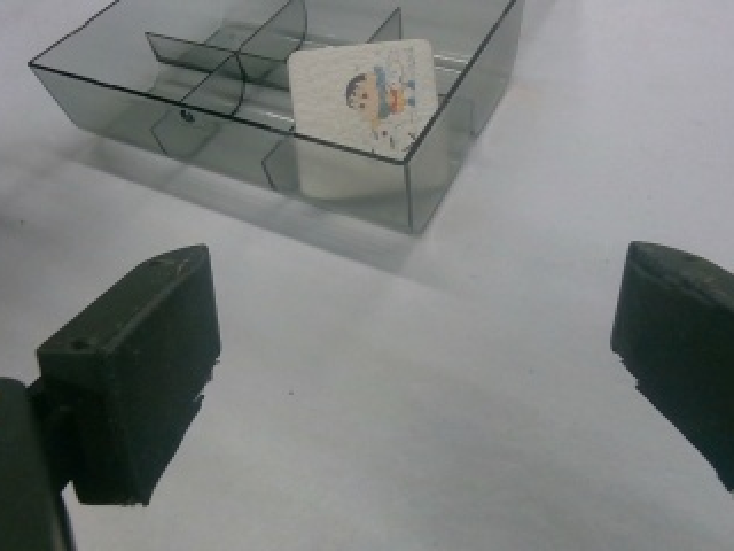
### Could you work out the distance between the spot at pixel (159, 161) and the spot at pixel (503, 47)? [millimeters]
Looks like 164 millimeters.

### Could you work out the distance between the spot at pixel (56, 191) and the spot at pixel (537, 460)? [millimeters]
Looks like 233 millimeters.

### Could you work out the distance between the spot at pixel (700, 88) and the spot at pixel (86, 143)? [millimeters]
Looks like 299 millimeters.

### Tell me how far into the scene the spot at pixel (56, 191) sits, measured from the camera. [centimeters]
23.3 centimeters or so.

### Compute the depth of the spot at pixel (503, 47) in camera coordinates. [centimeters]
Around 20.6 centimeters.

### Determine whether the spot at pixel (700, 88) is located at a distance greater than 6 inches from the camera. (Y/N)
Y

